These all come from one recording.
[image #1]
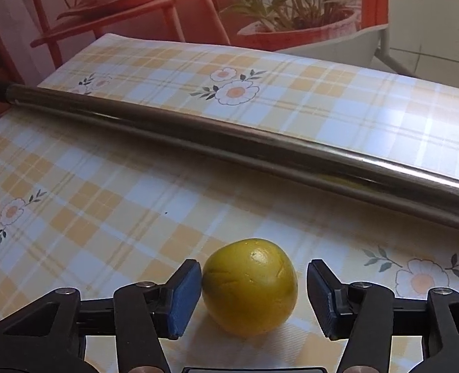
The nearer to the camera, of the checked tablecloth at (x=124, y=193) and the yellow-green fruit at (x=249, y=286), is the yellow-green fruit.
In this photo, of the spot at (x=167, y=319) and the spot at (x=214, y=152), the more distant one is the spot at (x=214, y=152).
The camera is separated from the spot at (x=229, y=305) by 13.9 centimetres.
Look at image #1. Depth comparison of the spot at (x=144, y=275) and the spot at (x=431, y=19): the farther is the spot at (x=431, y=19).
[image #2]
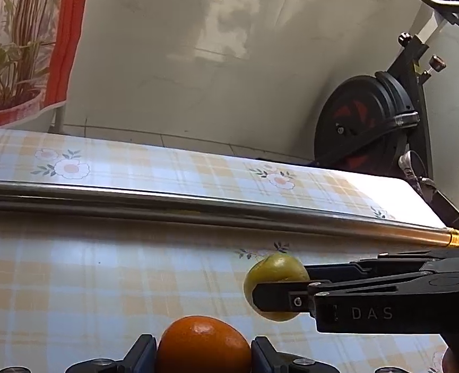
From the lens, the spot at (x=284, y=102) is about 163.0 centimetres away.
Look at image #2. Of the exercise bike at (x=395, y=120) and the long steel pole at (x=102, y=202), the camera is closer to the long steel pole.
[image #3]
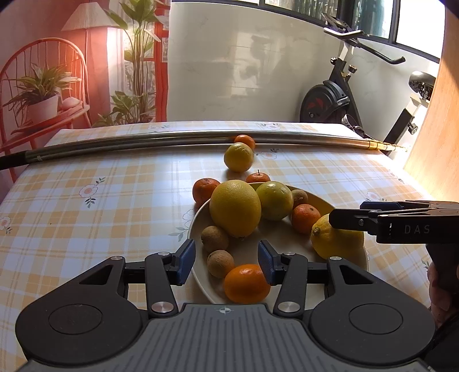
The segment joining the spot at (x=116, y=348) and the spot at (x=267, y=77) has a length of 162.6 centimetres.
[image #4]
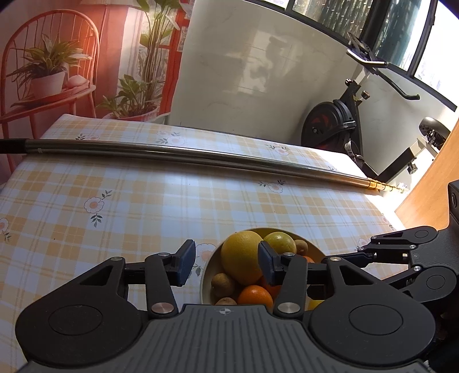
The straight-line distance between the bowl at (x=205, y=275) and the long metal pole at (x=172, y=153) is 23.1 centimetres.
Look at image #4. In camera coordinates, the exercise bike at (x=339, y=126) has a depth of 111.5 centimetres.
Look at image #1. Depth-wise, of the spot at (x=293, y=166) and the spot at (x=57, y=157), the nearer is the spot at (x=293, y=166).
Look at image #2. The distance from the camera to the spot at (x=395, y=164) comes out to 121.2 centimetres.
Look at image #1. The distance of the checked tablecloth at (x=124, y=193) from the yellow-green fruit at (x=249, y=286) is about 16.0 centimetres.
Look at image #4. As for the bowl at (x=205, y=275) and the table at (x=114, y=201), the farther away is the table.
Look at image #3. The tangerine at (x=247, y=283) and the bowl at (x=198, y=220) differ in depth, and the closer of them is the tangerine.
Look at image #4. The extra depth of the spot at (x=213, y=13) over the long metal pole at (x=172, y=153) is 57.1 centimetres.
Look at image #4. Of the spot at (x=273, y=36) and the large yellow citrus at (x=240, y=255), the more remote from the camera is the spot at (x=273, y=36).
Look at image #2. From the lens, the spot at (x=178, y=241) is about 36.3 centimetres away.
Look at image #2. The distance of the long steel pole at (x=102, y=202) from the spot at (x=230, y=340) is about 24.2 centimetres.
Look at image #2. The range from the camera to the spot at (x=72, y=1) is 94.9 centimetres.
